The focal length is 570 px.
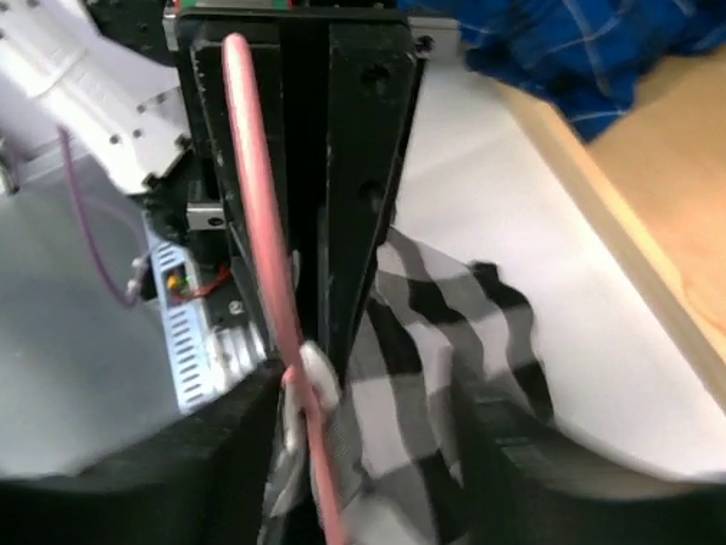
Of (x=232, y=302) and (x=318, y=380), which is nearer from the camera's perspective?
(x=318, y=380)

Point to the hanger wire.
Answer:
(256,176)

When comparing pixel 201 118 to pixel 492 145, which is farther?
pixel 492 145

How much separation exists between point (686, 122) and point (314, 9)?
1.788ft

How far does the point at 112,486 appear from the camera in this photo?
0.202ft

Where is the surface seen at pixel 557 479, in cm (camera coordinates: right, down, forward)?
(2.4, 2.5, 6.8)

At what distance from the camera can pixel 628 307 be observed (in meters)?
0.489

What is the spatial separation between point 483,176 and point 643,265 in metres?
0.195

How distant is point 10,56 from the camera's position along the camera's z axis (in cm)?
41.0

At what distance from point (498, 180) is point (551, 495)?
55.6cm

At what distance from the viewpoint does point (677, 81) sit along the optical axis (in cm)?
59.1

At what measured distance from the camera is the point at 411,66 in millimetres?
145

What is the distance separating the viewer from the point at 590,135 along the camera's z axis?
0.576 m

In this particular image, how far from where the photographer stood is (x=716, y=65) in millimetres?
588

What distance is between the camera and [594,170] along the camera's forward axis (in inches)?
19.96

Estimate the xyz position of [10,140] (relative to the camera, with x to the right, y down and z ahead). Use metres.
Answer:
(-0.475, -0.178, 0.767)

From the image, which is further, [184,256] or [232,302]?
[184,256]

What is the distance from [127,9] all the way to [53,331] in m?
0.476
